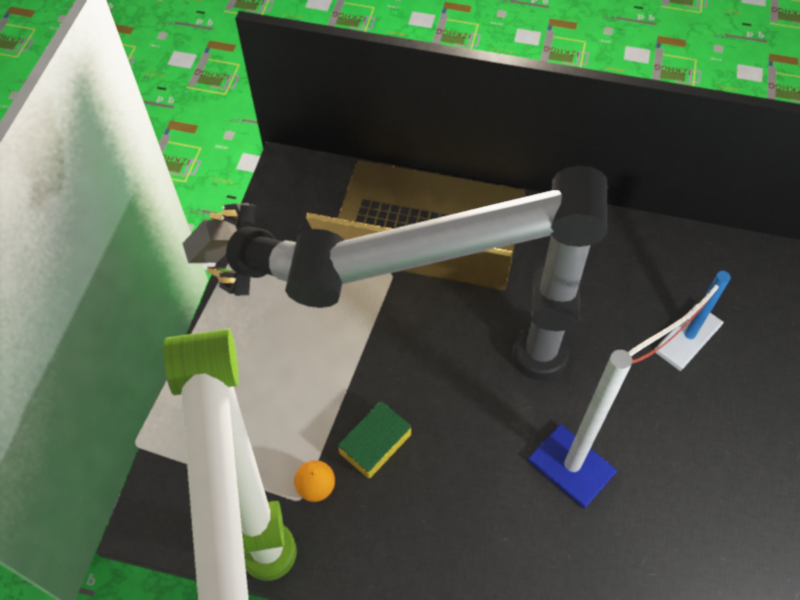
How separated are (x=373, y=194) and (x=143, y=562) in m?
0.767

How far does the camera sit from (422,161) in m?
1.698

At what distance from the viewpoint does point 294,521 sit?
1.368 m

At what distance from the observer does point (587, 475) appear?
138.7cm

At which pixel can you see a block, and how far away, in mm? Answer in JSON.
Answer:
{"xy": [208, 241], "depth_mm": 1296}

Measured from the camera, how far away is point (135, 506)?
138.2 centimetres

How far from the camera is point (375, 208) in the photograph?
1.657 m

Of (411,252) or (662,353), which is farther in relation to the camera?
(662,353)

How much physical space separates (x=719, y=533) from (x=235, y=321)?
2.843 feet

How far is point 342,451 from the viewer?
4.592ft

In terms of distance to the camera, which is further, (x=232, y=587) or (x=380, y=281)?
(x=380, y=281)

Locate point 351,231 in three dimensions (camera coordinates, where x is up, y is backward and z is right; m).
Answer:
(0.111, -1.432, -0.079)

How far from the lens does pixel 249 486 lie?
1.111 meters

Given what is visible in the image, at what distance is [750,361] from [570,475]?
1.278 ft

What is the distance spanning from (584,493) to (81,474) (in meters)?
1.068

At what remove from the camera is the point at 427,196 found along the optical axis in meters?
1.671

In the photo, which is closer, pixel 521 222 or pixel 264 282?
pixel 521 222

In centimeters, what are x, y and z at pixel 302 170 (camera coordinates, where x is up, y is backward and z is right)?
(25.3, -172.2, -19.1)
